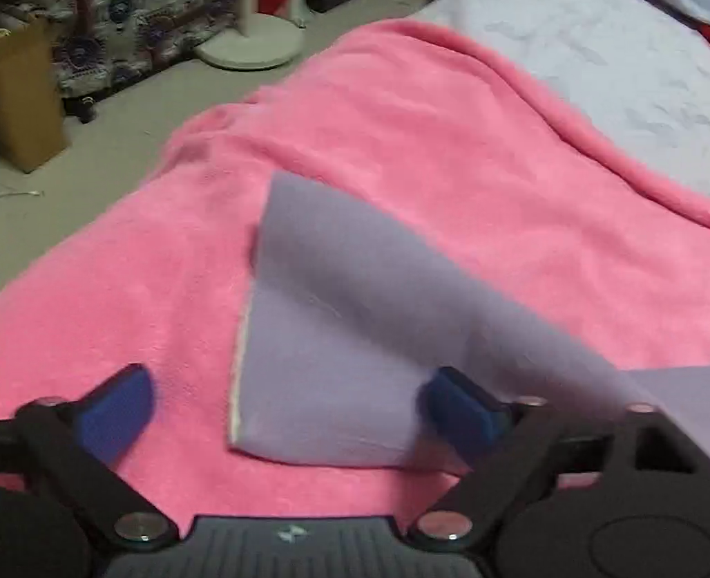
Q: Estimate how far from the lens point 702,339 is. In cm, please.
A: 21.7 centimeters, roughly.
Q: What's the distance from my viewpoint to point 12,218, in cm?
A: I'd estimate 82.4 centimeters.
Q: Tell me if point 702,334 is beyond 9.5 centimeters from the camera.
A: yes
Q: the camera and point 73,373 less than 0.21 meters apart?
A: yes
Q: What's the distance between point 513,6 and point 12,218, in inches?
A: Somewhere around 35.9 inches.
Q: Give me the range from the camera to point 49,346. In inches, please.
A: That's 5.5 inches.
